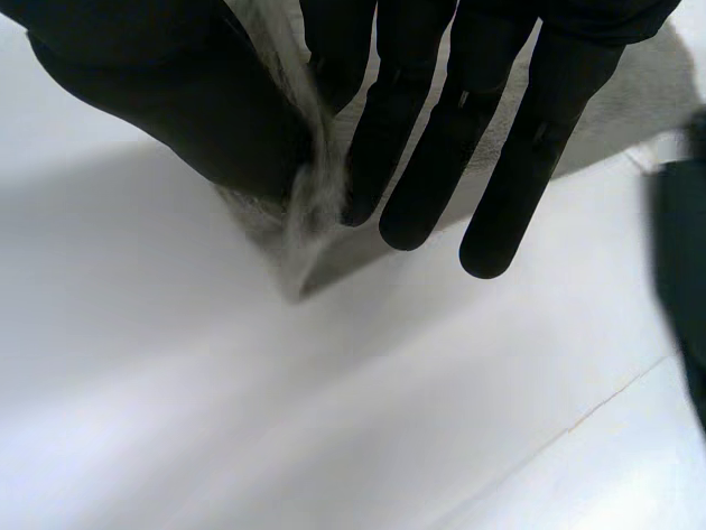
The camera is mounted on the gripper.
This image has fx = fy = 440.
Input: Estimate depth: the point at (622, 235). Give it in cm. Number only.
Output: 26.5
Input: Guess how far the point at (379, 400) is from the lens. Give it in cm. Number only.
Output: 23.7
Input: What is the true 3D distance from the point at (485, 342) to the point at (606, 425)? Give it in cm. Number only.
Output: 10.3
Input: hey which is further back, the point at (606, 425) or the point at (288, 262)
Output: point at (606, 425)
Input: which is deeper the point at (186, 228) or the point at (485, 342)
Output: point at (485, 342)
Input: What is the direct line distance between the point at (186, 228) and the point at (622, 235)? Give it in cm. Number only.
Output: 24.8
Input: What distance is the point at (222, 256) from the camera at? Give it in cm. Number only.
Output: 21.4
